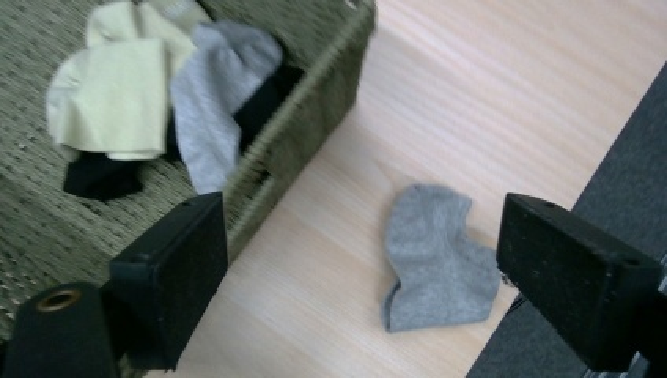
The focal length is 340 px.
Q: What depth does the camera see the point at (170, 125) at? Report lengths in centimetres.
A: 23.3
Q: What depth does the camera see the grey sock at pixel (436, 255) at? Report lengths in centimetres.
A: 24.9
Q: What depth does the camera see the point at (412, 77) at? Report lengths in centimetres.
A: 26.9
Q: What depth does the camera see the point at (593, 202) at? Report lengths in centimetres.
A: 89.4
Q: What depth does the camera see the point at (367, 235) at? Report lengths in centimetres.
A: 26.1
Q: What depth does the camera see the point at (524, 244) at? Report lengths in centimetres.
A: 8.5
Q: Work out how far the point at (254, 329) is from the camera's viewpoint. Report lengths in centimetres.
A: 25.9
Q: Please tell me the depth of the point at (480, 320) as seen from the camera. Report lengths in centimetres.
A: 24.8
